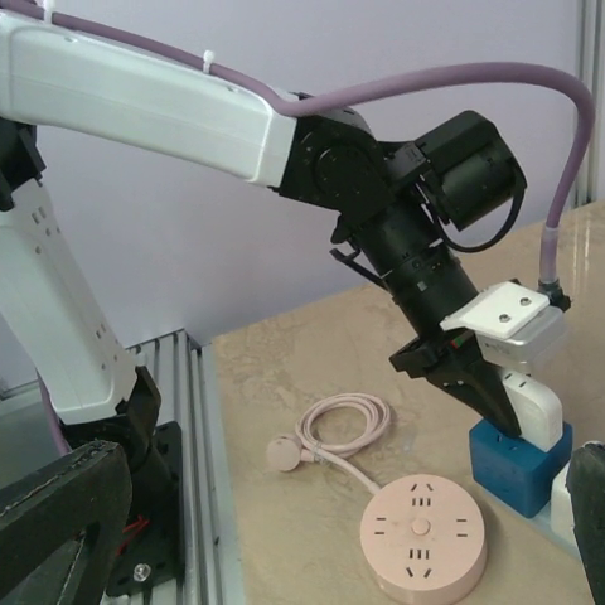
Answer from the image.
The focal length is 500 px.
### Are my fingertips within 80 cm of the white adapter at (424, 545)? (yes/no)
Yes

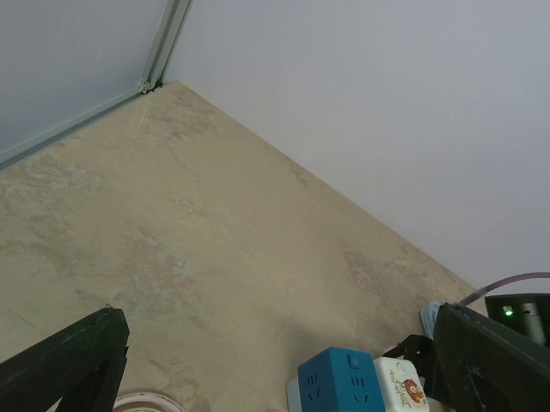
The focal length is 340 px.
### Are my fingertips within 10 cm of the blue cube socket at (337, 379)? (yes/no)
No

